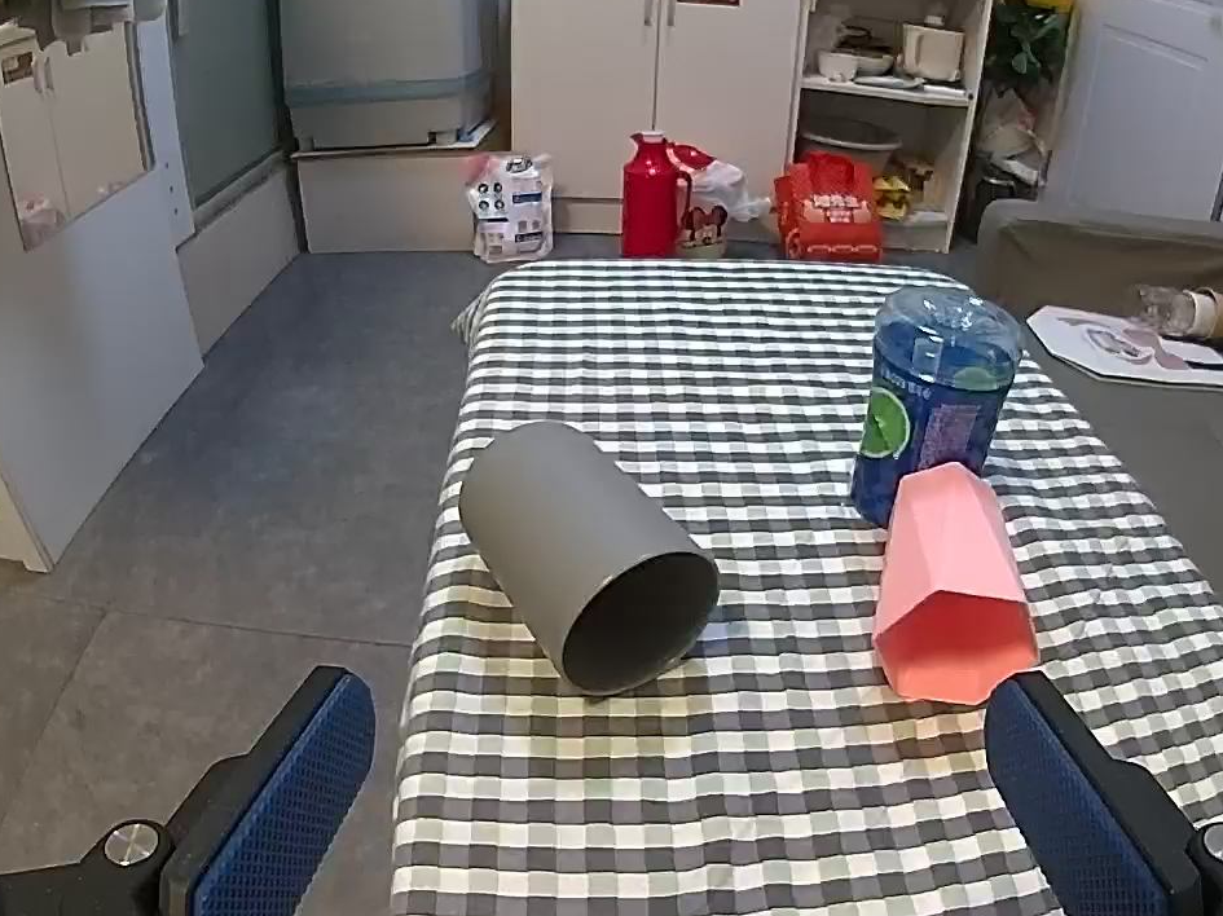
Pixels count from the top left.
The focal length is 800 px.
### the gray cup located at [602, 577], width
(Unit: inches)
Just about 2.6 inches.

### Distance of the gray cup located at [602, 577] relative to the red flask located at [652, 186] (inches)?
It comes to 58.0 inches.

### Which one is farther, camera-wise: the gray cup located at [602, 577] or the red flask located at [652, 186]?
The red flask is deeper.

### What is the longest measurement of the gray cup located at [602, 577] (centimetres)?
11.8 centimetres.

